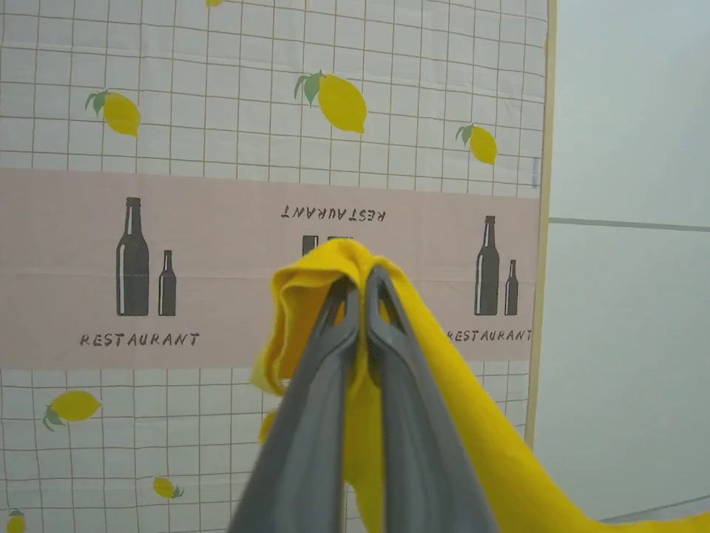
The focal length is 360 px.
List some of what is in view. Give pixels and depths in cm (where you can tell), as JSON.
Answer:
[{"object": "backdrop", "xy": [134, 221], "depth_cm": 49.5}, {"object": "garment", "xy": [467, 430]}]

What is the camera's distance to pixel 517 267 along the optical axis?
2.066 feet

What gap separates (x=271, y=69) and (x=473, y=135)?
0.340 meters

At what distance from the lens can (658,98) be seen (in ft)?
2.550

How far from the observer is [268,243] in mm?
538

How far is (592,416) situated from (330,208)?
0.828 meters

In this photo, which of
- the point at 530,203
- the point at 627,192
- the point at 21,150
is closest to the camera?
the point at 21,150

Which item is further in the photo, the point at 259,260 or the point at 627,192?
the point at 627,192

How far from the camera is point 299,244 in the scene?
547mm

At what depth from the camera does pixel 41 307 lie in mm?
476

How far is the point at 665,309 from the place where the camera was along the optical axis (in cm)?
89.0

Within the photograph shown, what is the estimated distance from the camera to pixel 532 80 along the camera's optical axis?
2.006 ft

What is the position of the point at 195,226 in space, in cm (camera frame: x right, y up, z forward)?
(-23.0, 5.8, 51.4)

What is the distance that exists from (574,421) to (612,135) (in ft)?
2.174

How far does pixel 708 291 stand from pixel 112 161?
1351mm

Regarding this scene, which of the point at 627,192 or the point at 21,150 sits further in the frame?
the point at 627,192

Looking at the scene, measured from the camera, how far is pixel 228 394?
0.543 m

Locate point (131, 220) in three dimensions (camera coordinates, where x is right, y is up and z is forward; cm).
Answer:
(-31.4, 6.4, 49.5)
